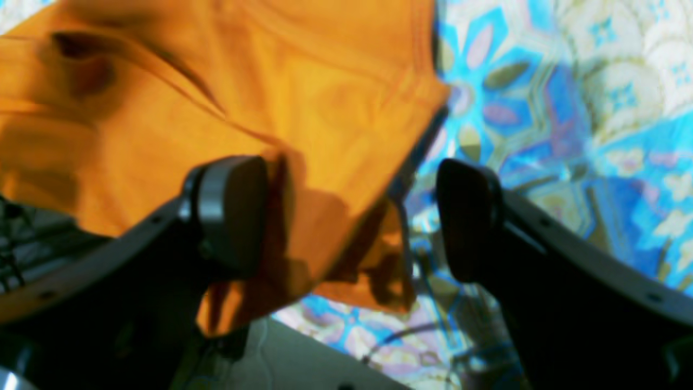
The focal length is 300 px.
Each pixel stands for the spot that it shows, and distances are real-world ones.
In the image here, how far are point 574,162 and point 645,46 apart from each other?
52 mm

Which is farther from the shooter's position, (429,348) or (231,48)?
(429,348)

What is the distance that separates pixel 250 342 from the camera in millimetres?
187

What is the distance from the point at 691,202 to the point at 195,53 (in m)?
0.226

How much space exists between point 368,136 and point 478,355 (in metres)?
0.127

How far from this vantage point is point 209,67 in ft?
0.429

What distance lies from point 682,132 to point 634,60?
0.118 ft

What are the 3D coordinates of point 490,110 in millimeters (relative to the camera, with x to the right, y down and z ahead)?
(65, -39, 134)

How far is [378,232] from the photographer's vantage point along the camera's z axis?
0.148 metres

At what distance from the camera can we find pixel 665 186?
126 millimetres

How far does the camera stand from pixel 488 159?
138 millimetres

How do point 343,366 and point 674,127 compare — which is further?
point 343,366

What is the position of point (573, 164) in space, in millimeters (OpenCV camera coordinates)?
(101, -14, 132)

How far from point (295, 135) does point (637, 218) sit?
0.155 metres

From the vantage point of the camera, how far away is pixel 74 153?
166 millimetres

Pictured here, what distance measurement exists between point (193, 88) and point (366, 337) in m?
0.156

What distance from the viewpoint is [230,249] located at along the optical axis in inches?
3.14

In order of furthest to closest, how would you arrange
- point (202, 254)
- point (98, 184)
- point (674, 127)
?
1. point (98, 184)
2. point (674, 127)
3. point (202, 254)

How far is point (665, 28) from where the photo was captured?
11.7cm

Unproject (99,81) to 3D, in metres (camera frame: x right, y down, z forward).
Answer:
(-0.127, -0.059, 0.151)

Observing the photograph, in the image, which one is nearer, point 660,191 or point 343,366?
point 660,191

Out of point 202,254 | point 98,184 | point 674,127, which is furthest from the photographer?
point 98,184

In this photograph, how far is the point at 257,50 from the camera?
0.127 metres
